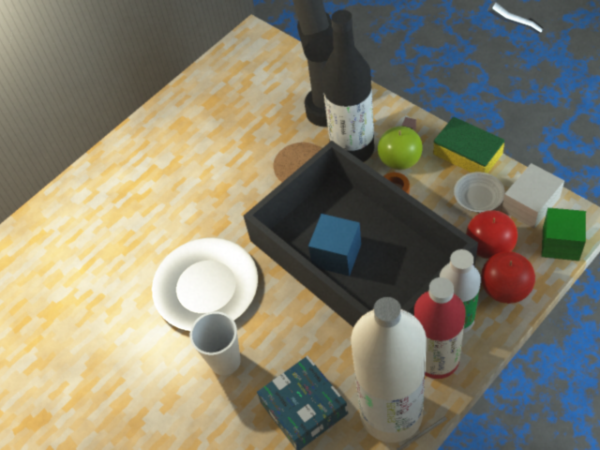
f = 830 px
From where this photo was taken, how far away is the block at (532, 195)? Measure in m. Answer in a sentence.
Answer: In this image, the depth of the block at (532, 195) is roughly 1.30m.
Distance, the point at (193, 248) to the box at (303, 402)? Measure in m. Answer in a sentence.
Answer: The distance separating the point at (193, 248) and the box at (303, 402) is roughly 0.34m.
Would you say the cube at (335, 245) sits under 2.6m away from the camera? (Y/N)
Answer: Y
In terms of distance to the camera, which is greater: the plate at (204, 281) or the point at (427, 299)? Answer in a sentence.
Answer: Comparing the plate at (204, 281) with the point at (427, 299), the object at greater depth is the plate at (204, 281).
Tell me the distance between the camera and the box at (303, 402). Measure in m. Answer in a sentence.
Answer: In this image, the depth of the box at (303, 402) is roughly 1.15m.
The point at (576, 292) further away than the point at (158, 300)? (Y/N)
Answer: Y
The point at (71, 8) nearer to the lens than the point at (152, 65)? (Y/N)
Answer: Y
